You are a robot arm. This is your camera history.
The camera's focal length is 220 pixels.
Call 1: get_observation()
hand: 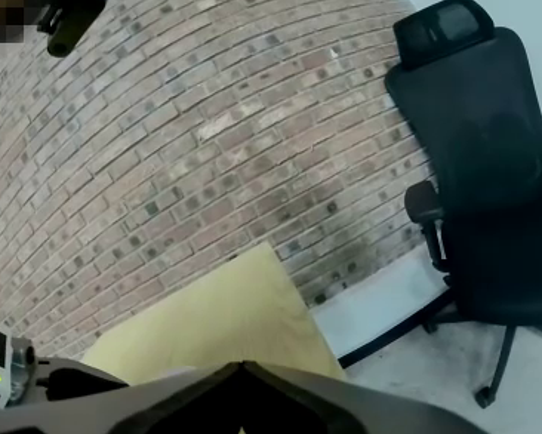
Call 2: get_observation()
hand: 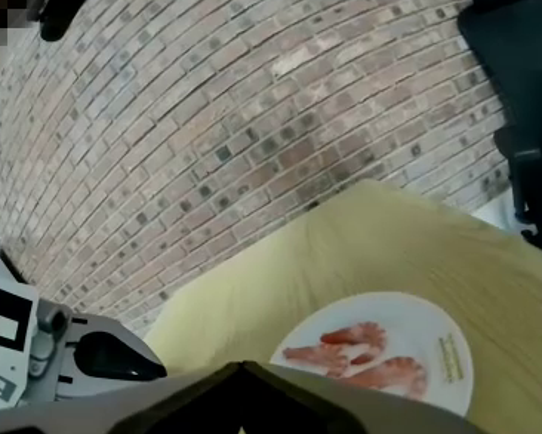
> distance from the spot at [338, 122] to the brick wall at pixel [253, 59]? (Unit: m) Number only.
0.310
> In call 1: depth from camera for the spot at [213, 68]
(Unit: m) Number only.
0.665
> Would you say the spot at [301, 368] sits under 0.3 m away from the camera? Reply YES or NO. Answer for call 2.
YES
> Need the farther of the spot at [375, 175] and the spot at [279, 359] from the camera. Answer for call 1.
spot at [375, 175]
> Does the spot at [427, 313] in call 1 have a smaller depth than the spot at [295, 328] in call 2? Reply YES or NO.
NO
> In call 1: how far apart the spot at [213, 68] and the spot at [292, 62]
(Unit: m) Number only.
0.258
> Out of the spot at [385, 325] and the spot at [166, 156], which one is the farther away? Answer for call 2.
spot at [166, 156]
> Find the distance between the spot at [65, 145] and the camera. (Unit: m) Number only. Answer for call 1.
0.602
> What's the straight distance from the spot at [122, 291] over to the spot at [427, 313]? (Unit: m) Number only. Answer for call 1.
1.292
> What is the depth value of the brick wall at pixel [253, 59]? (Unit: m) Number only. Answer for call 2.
0.613
